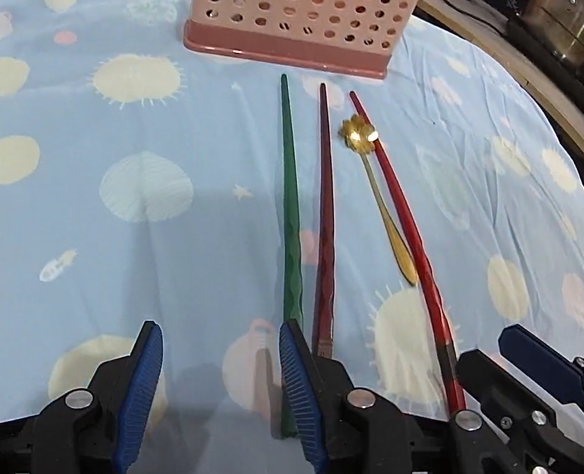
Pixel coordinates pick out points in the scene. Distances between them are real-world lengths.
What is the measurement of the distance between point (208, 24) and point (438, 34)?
34.2 cm

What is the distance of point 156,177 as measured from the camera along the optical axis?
0.592 feet

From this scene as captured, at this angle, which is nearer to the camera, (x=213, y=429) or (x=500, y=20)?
(x=213, y=429)

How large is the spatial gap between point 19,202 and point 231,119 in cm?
13.5

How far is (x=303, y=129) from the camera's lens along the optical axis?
0.236 metres

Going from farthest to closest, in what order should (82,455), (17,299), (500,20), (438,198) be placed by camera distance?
(500,20) → (438,198) → (17,299) → (82,455)

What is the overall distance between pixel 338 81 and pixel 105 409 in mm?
287

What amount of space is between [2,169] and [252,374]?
166 millimetres

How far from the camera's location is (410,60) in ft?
1.175

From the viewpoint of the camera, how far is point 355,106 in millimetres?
272

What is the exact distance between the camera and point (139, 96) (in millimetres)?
210

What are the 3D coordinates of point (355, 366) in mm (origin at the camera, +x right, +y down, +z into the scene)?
(30, 57, 158)

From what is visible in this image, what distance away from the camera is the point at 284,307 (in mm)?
163

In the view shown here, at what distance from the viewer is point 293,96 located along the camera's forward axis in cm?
25.5

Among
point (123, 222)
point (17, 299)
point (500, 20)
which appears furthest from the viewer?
point (500, 20)

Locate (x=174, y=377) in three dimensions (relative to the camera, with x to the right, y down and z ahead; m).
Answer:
(-0.044, 0.055, 0.130)

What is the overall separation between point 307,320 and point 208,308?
0.146ft

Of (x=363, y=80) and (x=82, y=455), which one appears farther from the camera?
(x=363, y=80)

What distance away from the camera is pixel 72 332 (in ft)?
0.409

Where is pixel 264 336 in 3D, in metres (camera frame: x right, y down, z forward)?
(-0.011, 0.042, 0.153)

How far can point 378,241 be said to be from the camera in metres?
0.203

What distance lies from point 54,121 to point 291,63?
0.618 ft

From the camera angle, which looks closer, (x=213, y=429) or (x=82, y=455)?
(x=82, y=455)
